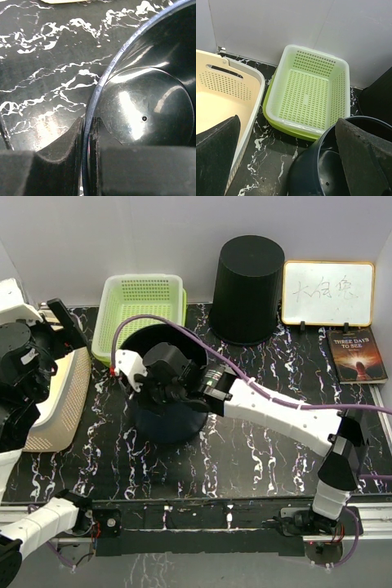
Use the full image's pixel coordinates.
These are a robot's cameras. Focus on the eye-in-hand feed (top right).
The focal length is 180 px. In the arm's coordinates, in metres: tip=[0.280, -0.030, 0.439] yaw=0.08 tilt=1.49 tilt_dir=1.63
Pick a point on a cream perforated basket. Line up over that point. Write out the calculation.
Cream perforated basket: at (254, 82)
Where the gripper would land: (255, 192)
Offset right in the picture ≈ -0.043 m
Offset up in the picture ≈ 0.256 m
Picture right, in the arm's axes = (cos(yaw), sin(yaw)) = (cos(0.08), sin(0.08)) = (0.997, 0.080)
Picture up, in the arm's axes = (-sin(yaw), cos(yaw)) = (-0.080, 0.997)
Move = offset right × picture right + offset up × picture up = -0.043 × (0.997, 0.080) + 0.256 × (-0.080, 0.997) = (-0.063, 0.252) m
Target = tip + move = (0.280, -0.030) + (-0.063, 0.252) = (0.217, 0.222) m
Distance to move = √((-0.063)² + 0.252²) = 0.260 m
Already lined up (within 0.02 m)? 0.260 ≥ 0.02, so no
